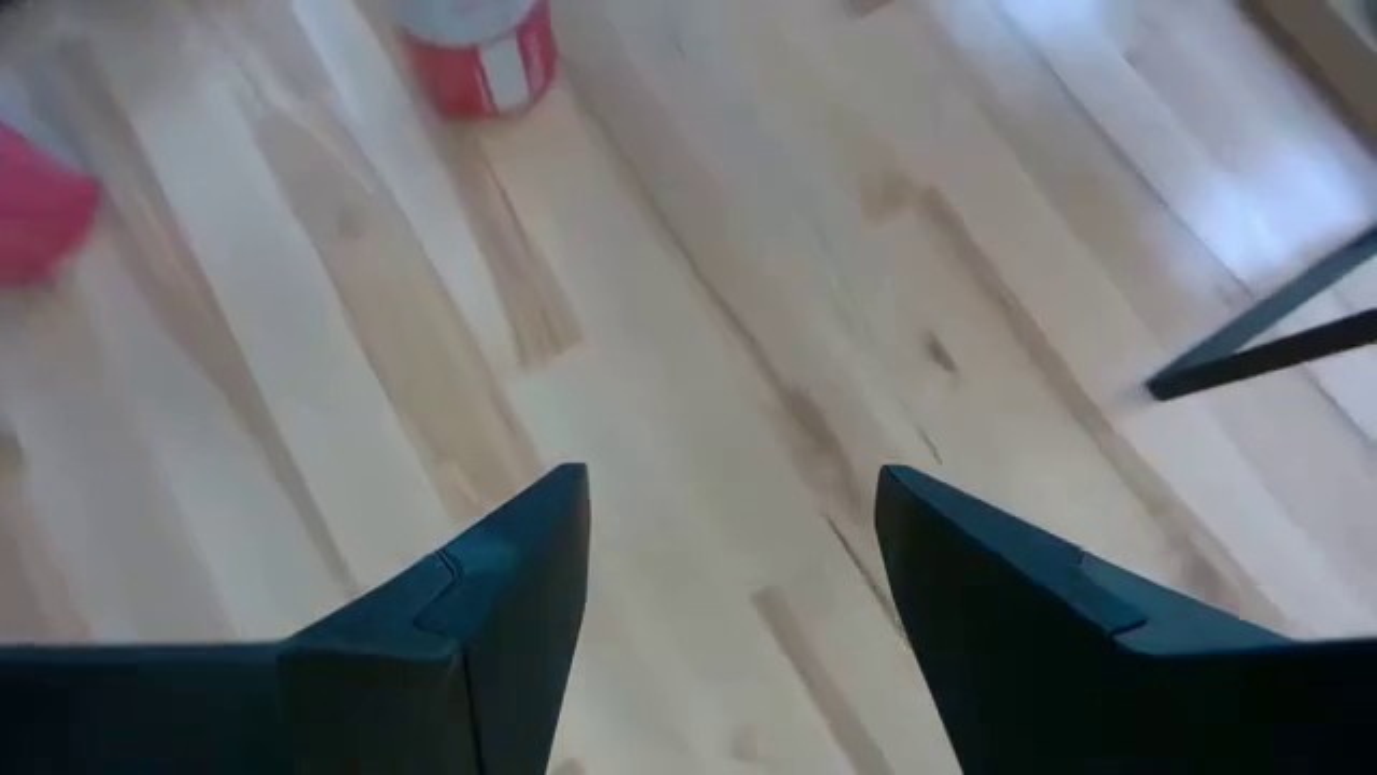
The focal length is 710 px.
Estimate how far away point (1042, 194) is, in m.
0.337
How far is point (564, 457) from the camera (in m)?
0.294
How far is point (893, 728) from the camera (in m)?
0.275
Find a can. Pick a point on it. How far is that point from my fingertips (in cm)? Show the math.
Where the fingertips would meet: pixel (753, 504), depth ≈ 10.9 cm
Can: pixel (480, 41), depth ≈ 27.3 cm
Forward = object depth − fingertip depth = 27.3 − 10.9 = 16.4 cm
Right of the fingertips ≈ -9.0 cm
Down from the fingertips ≈ -15.2 cm
Straight-line distance = √(forward² + right² + down²) = √(16.4² + (-9.0)² + (-15.2)²) = 24.1 cm
